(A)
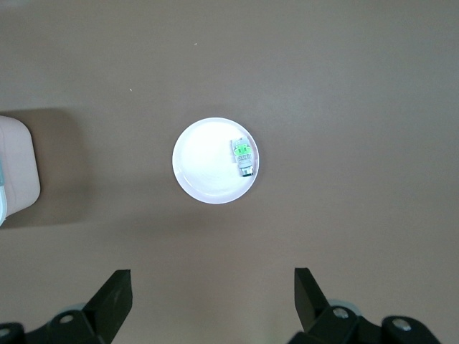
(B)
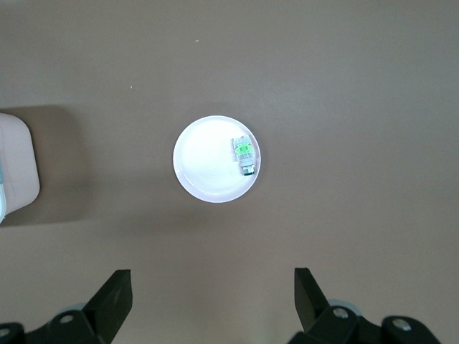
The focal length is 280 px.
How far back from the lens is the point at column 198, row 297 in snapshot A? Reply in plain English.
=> The point at column 198, row 297 in snapshot A is at a depth of 25.5 in.
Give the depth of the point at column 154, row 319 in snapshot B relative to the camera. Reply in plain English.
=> The camera is separated from the point at column 154, row 319 in snapshot B by 25.8 in.
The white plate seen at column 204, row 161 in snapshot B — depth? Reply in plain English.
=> Seen from the camera, the white plate seen at column 204, row 161 in snapshot B lies at a depth of 23.6 in.
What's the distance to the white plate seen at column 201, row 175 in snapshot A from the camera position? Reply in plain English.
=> Relative to the camera, the white plate seen at column 201, row 175 in snapshot A sits at a depth of 23.9 in.
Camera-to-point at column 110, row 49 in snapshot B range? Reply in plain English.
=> The point at column 110, row 49 in snapshot B is at a depth of 22.4 in.
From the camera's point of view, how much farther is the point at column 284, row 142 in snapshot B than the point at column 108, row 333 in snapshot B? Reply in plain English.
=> Subtracting the depth of the point at column 108, row 333 in snapshot B from that of the point at column 284, row 142 in snapshot B gives 18.7 in.
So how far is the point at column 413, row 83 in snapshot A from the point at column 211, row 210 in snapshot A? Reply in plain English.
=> Measured in 3D, the distance from the point at column 413, row 83 in snapshot A to the point at column 211, row 210 in snapshot A is 20.2 in.
